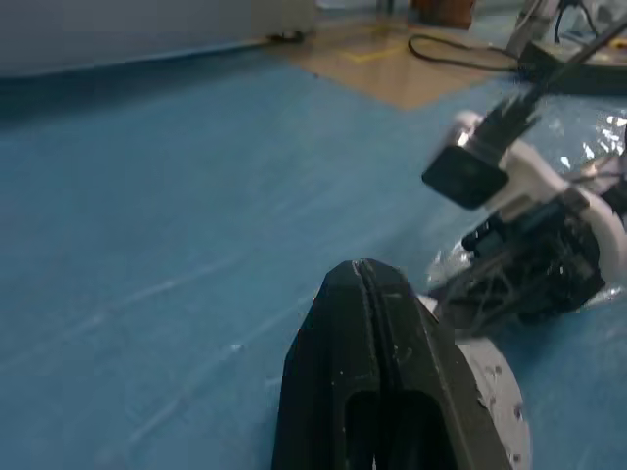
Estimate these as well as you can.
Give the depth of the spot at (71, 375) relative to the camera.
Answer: 7.3 in
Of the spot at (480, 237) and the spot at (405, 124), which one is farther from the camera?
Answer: the spot at (405, 124)
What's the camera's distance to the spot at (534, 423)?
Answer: 7.3 in
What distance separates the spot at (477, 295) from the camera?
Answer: 7.3 in
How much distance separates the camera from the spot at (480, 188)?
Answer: 8.0 in
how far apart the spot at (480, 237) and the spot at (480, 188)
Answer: 1.2 in
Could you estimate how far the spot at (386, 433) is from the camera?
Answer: 2.4 in
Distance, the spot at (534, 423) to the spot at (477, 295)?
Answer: 2.7 in
